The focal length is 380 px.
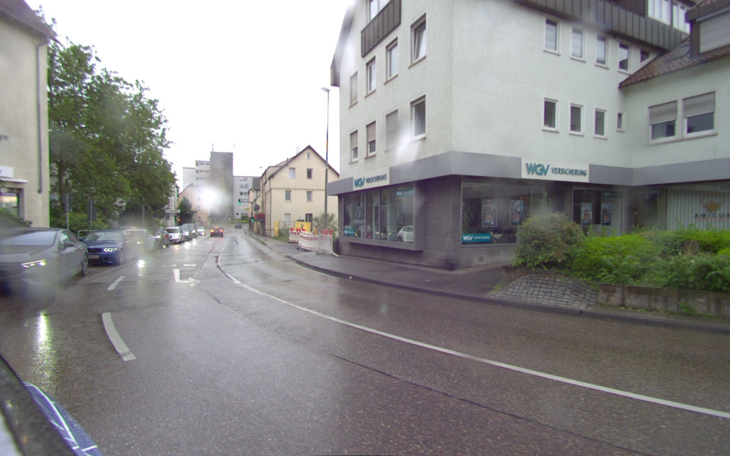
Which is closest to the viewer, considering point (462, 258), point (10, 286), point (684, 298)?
point (684, 298)

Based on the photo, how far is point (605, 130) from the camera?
15.3 metres

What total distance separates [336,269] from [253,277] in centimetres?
321

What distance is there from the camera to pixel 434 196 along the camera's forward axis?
1276 cm

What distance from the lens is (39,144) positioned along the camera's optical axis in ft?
66.7

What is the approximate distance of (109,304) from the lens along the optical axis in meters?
7.52

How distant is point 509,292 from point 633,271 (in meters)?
2.33

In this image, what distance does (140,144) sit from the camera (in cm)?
3195

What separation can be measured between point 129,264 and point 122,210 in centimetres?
2299

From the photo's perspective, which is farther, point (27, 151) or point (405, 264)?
point (27, 151)

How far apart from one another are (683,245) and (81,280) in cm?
1562

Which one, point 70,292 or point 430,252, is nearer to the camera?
point 70,292

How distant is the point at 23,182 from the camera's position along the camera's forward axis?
1919 cm

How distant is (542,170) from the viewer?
12.4m

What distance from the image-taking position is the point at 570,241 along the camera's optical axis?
27.8 feet

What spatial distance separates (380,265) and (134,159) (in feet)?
86.6

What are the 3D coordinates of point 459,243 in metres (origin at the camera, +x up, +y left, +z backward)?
(-0.52, -3.19, -12.07)

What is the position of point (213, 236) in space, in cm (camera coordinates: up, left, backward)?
(-133, 2086, -5444)

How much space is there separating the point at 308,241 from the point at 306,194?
23.4m

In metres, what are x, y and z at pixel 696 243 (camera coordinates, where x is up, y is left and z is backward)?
(-0.34, -6.92, -7.78)

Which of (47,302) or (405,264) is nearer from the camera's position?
(47,302)

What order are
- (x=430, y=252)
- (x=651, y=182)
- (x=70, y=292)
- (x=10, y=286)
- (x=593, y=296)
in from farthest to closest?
(x=651, y=182) → (x=430, y=252) → (x=70, y=292) → (x=10, y=286) → (x=593, y=296)

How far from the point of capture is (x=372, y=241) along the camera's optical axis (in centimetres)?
1615
